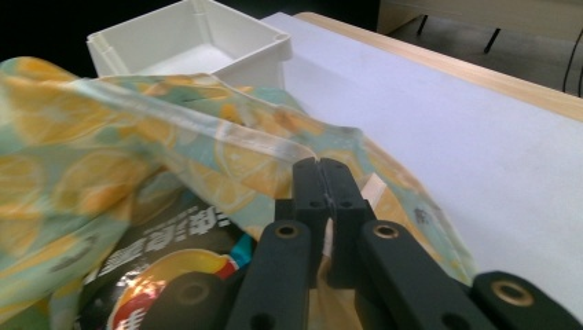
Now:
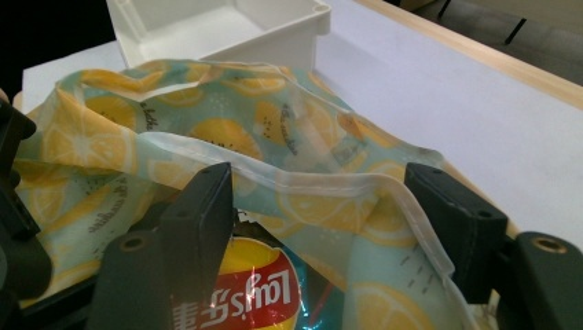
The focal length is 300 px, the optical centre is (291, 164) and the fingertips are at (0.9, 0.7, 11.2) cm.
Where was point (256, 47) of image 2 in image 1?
[226, 76]
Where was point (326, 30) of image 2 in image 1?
[288, 56]
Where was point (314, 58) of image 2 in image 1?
[282, 82]
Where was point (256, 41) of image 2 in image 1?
[225, 71]
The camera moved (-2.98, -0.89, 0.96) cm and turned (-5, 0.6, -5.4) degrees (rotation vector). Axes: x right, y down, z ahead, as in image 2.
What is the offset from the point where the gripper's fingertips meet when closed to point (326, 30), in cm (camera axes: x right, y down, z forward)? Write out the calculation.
In image 1: (288, 56)
Lens distortion: small
Corrected for the turn = (288, 56) rotated by (5, -0.6, 5.4) degrees = (297, 25)
Shift in x = 297 - 326 = -29 px
Pixels from centre = 297 - 291 = 6 px
Depth = (focal length * move right - pixels from centre * move ahead) / shift = (300 * (-2.98) - 6 * 0.96) / (-29) = (-894 - 5.76) / (-29) = -899.76 / (-29) = 31.0 cm
Right of the camera = (x - centre x) * depth / focal length = (326 - 291) * 31.0 / 300 = 3.6 cm
Down from the camera = (y - centre y) * depth / focal length = (30 - 164) * 31.0 / 300 = -13.8 cm
From the fingertips = (right, down, depth) - fingertips = (3.6, -13.8, 31.0) - (0.9, 0.7, 11.2) = (2.7, -14.5, 19.8) cm
Between the fingers? no
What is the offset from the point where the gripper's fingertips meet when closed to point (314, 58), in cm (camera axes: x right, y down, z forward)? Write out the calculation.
In image 1: (282, 82)
Lens distortion: small
Corrected for the turn = (282, 82) rotated by (5, -0.6, 5.4) degrees = (288, 52)
Shift in x = 288 - 314 = -26 px
Pixels from centre = 288 - 291 = -3 px
Depth = (focal length * move right - pixels from centre * move ahead) / shift = (300 * (-2.98) - (-3) * 0.96) / (-26) = (-894 - (-2.88)) / (-26) = -891.12 / (-26) = 34.3 cm
Right of the camera = (x - centre x) * depth / focal length = (314 - 291) * 34.3 / 300 = 2.6 cm
Down from the camera = (y - centre y) * depth / focal length = (58 - 164) * 34.3 / 300 = -12.1 cm
From the fingertips = (right, down, depth) - fingertips = (2.6, -12.1, 34.3) - (0.9, 0.7, 11.2) = (1.7, -12.8, 23.1) cm
Between the fingers? no
